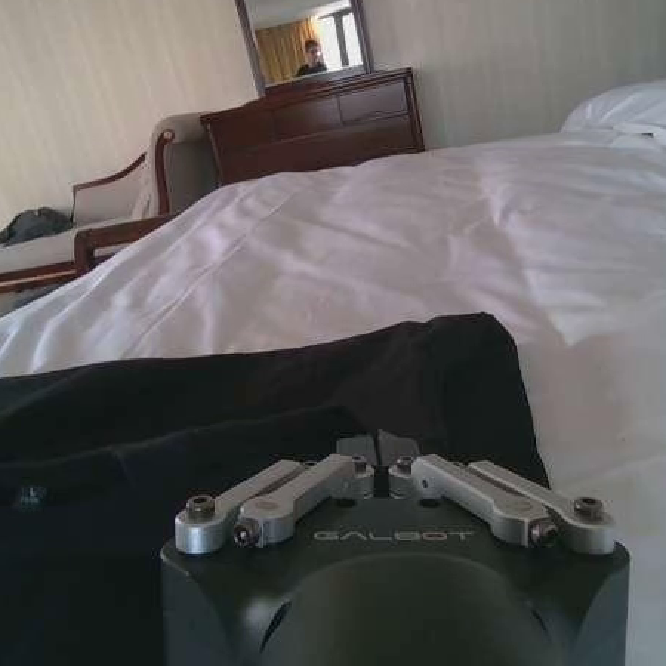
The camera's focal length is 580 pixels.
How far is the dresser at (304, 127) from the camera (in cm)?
316.5
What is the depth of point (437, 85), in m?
3.381
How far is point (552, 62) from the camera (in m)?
3.246
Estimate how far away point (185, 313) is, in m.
0.644
